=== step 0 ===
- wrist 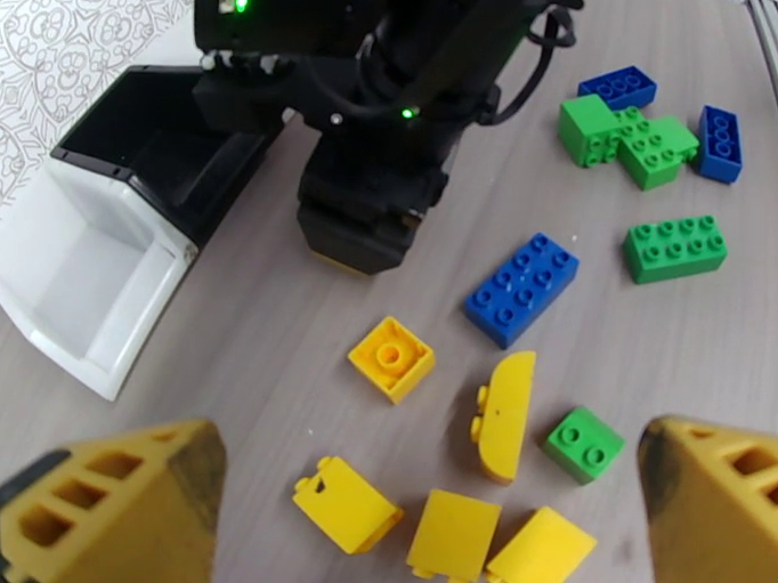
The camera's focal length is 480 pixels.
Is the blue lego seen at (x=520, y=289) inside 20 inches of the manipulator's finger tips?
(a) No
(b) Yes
b
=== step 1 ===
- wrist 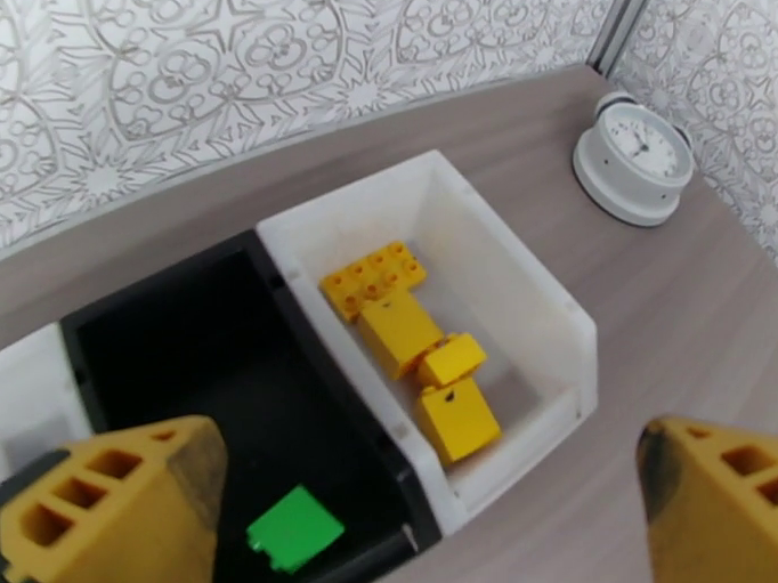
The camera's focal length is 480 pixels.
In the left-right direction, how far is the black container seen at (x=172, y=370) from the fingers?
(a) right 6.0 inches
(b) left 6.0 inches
b
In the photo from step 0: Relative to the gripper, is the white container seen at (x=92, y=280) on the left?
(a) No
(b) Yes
b
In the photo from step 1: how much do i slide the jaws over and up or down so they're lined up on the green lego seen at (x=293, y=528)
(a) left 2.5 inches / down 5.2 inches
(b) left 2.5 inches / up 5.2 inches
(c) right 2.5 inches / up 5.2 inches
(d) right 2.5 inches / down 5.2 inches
a
